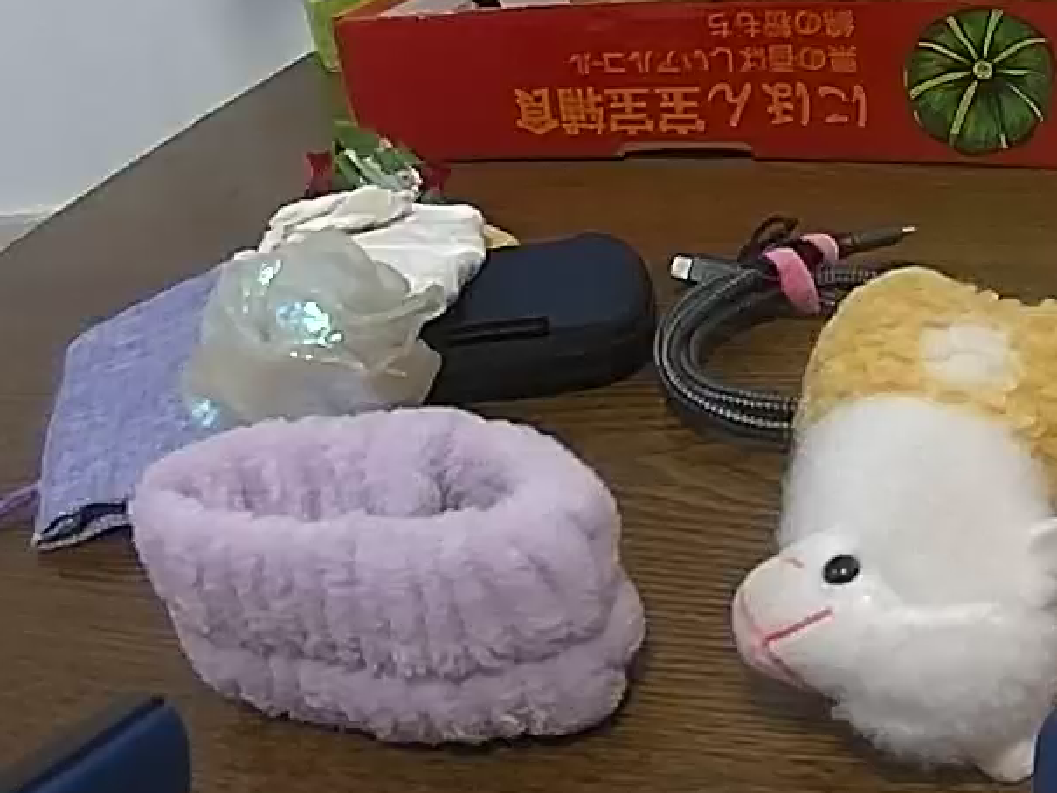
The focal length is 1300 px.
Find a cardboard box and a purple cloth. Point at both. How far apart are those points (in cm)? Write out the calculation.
Cardboard box: at (830, 28), depth ≈ 48.2 cm
Purple cloth: at (383, 573), depth ≈ 23.2 cm
Difference in the image plane ≈ 21.4 cm
Depth difference = 48.2 − 23.2 = 25.0 cm
Total distance = √(difference in the image plane² + depth difference²) = √(21.4² + 25.0²) = 32.9 cm
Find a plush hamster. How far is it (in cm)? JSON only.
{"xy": [975, 439], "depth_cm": 24.0}
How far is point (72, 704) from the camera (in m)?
0.280
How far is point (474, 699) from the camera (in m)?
0.240
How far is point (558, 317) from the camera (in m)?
0.371
